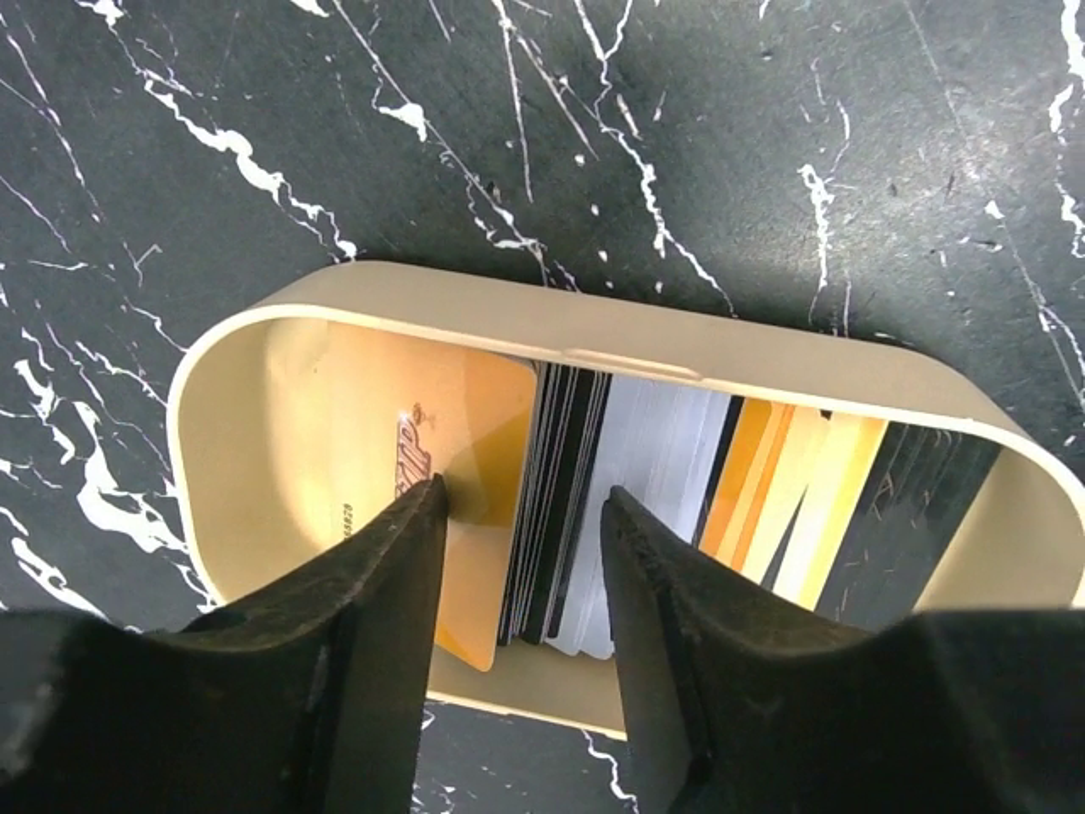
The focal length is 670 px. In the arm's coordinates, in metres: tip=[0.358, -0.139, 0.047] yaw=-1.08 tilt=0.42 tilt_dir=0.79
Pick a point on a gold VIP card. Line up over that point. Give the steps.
Gold VIP card: pixel (424, 407)
Where the gripper would land: (521, 496)
Offset right in the picture ≈ -0.023 m
Offset up in the picture ≈ 0.016 m
Picture right, in the arm's axes = (cos(yaw), sin(yaw)) = (cos(-1.08), sin(-1.08)) = (0.471, -0.882)
Picture up, in the arm's axes = (-sin(yaw), cos(yaw)) = (0.882, 0.471)
Move = offset right × picture right + offset up × picture up = -0.023 × (0.471, -0.882) + 0.016 × (0.882, 0.471) = (0.003, 0.028) m
Target = tip + move = (0.358, -0.139) + (0.003, 0.028) = (0.361, -0.111) m
Length of the move = √(0.003² + 0.028²) = 0.028 m
Already lined up (within 0.02 m)? 0.028 ≥ 0.02, so no
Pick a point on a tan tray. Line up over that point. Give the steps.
Tan tray: pixel (246, 473)
Where the gripper would land: (521, 496)
Offset right in the picture ≈ -0.074 m
Offset up in the picture ≈ -0.008 m (as if seen from straight overhead; perspective puts the point's pixel above the landing spot)
Picture right, in the arm's axes = (cos(yaw), sin(yaw)) = (cos(-1.08), sin(-1.08)) = (0.471, -0.882)
Picture up, in the arm's axes = (-sin(yaw), cos(yaw)) = (0.882, 0.471)
Move = offset right × picture right + offset up × picture up = -0.074 × (0.471, -0.882) + (-0.008) × (0.882, 0.471) = (-0.042, 0.061) m
Target = tip + move = (0.358, -0.139) + (-0.042, 0.061) = (0.316, -0.078) m
Length of the move = √((-0.042)² + 0.061²) = 0.074 m
Already lined up (within 0.02 m)? 0.074 ≥ 0.02, so no
